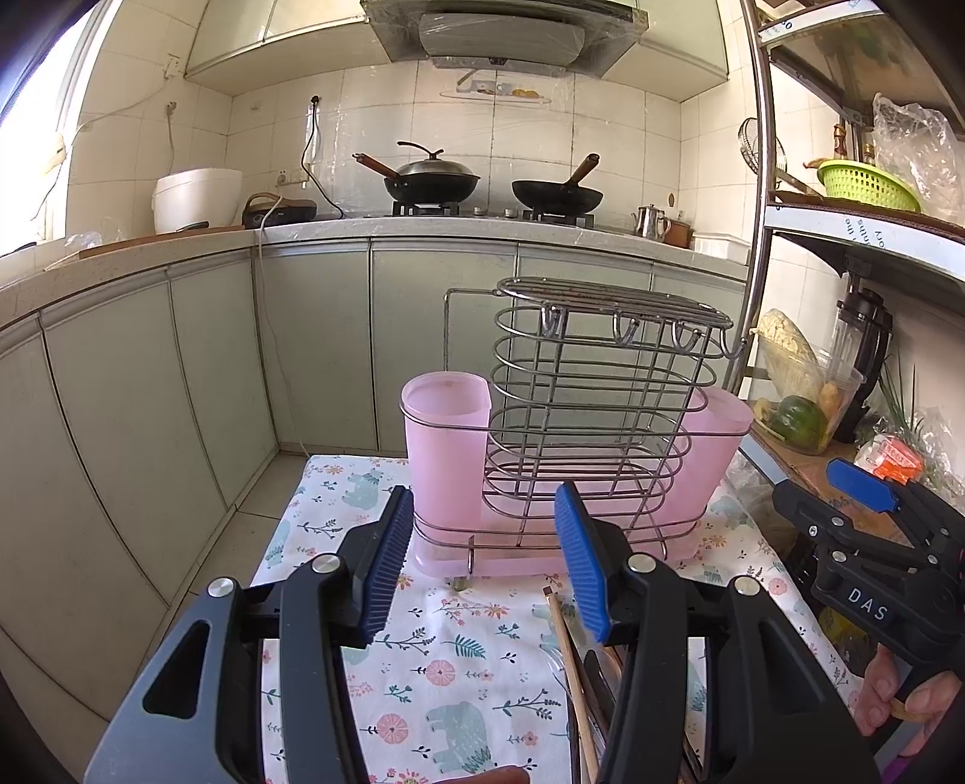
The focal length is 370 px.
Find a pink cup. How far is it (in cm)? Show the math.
Pixel: (447, 458)
Opposite edges: (408, 457), (485, 457)
Span in pixels = 485 - 408 = 77 px
True span ≈ 5.2 cm
Depth = focal length * true span / span in pixels = 370 * 5.2 / 77 = 25.0 cm
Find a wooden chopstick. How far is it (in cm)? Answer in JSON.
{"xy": [561, 629], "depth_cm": 23.2}
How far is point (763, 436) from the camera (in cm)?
48.6
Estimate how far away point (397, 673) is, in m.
0.20
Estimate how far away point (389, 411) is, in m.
1.11
